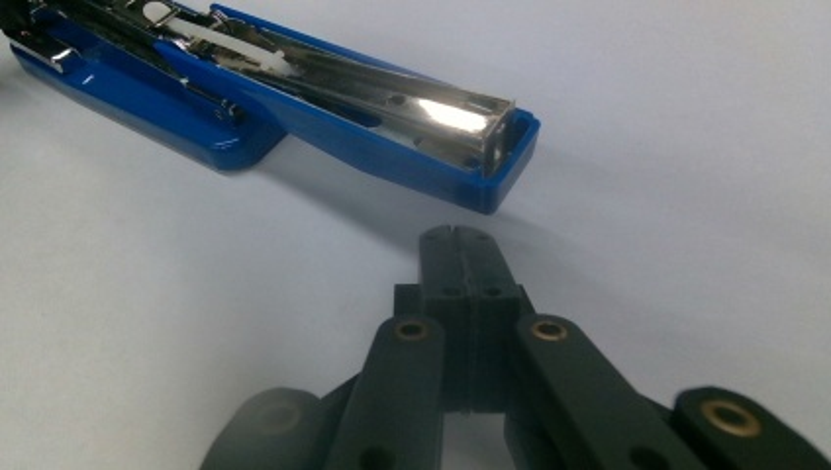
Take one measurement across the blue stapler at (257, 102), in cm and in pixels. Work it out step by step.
Physical size ≈ 4.6 cm
Endpoints: (236, 169), (282, 28)
Apparent size = √((282 - 236)² + (169 - 28)²) = 148 px
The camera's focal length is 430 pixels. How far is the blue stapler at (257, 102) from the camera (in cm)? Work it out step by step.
Depth = focal length × physical size / apparent size = 430 × 4.6 / 148 = 13.4 cm
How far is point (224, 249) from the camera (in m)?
0.126
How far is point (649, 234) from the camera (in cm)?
12.0
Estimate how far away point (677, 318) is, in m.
0.107
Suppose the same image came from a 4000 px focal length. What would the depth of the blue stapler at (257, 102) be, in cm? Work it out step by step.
Depth = focal length × physical size / apparent size = 4000 × 4.6 / 148 = 124.3 cm
